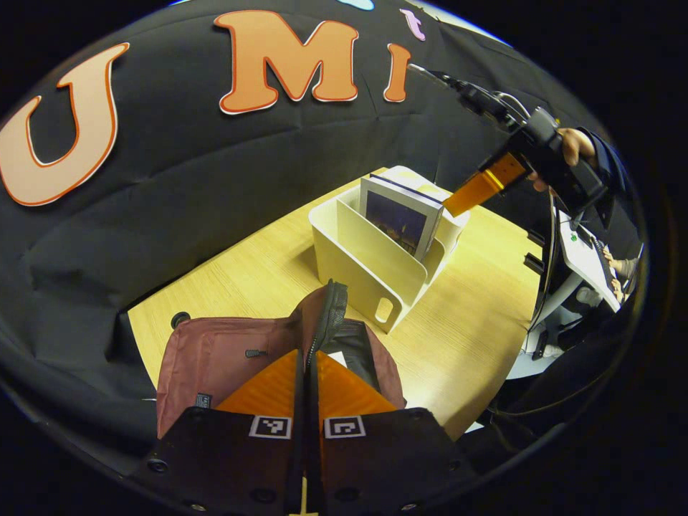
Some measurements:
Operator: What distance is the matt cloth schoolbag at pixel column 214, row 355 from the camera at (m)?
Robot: Roughly 0.291 m.
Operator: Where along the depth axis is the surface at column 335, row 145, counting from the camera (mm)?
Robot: Roughly 577 mm.
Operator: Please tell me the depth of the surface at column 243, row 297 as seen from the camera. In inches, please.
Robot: Roughly 19.1 in.
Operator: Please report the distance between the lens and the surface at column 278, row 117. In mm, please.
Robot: Roughly 375 mm.
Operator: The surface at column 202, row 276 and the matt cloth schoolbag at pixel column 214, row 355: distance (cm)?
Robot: Roughly 30.1 cm.
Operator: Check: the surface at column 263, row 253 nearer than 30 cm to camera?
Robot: No.
